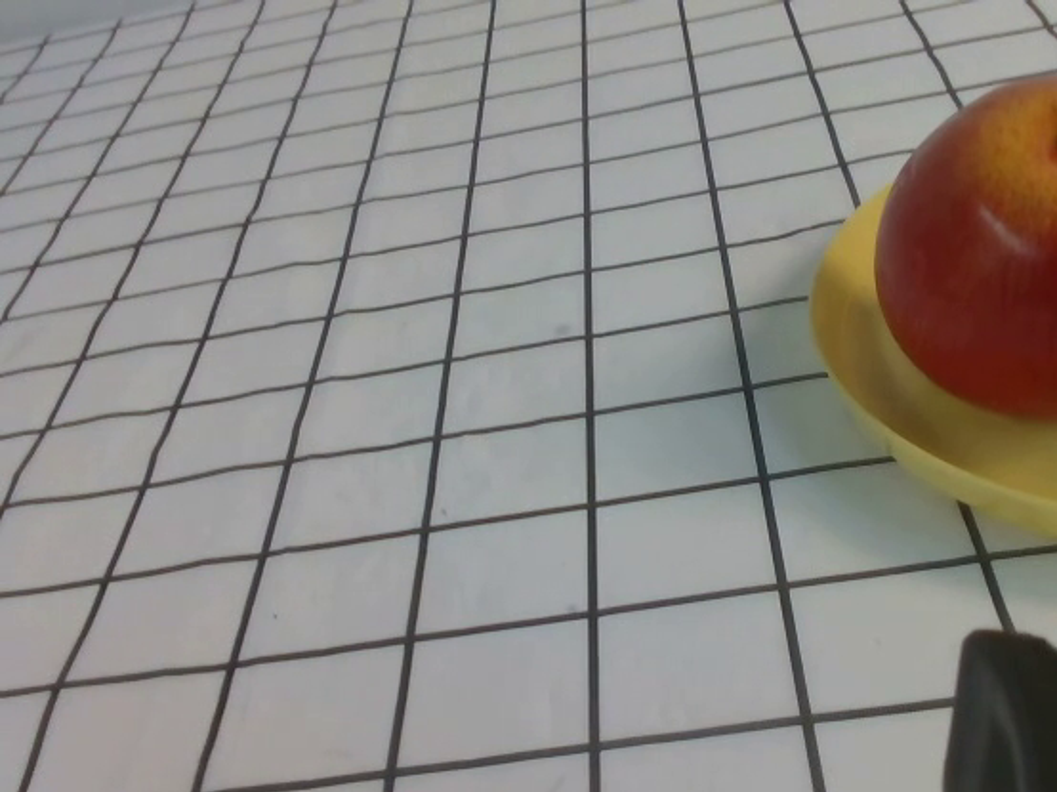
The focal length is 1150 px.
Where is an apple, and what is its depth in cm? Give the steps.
Pixel: (1050, 249)
Opposite edges: (1047, 77), (1047, 418)
Apparent size = 418 - 77 = 341 px
Physical size ~ 8.2 cm
Distance from the camera = focal length * physical size / apparent size = 1150 * 8.2 / 341 = 27.7 cm
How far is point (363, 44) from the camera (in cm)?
60.1
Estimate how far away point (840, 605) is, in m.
0.28
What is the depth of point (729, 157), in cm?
45.0
